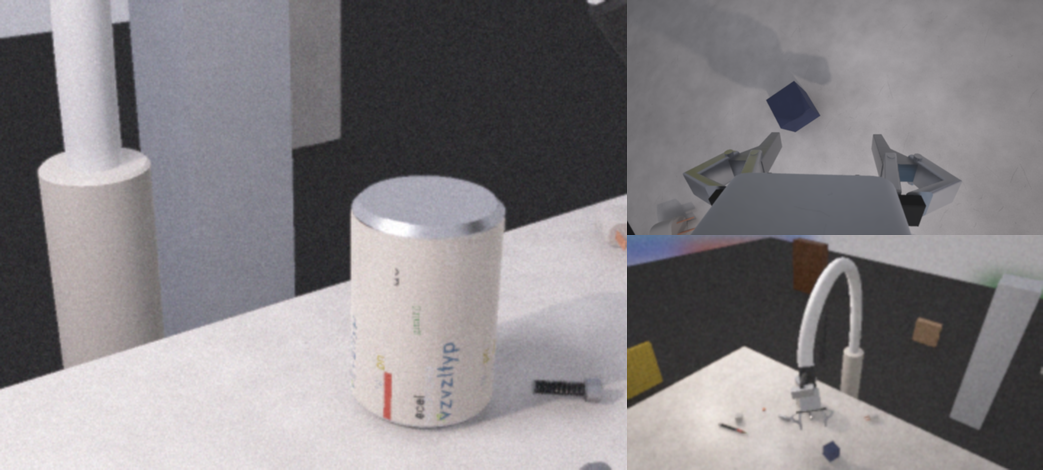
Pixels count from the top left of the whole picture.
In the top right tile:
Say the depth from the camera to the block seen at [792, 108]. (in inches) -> 6.9 in.
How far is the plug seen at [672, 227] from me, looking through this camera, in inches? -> 7.8 in.
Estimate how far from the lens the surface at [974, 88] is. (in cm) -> 18.0 cm.
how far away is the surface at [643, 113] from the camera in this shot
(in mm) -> 265 mm.
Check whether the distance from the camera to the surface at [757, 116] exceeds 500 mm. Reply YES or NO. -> NO.
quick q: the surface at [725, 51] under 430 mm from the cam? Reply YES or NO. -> YES.
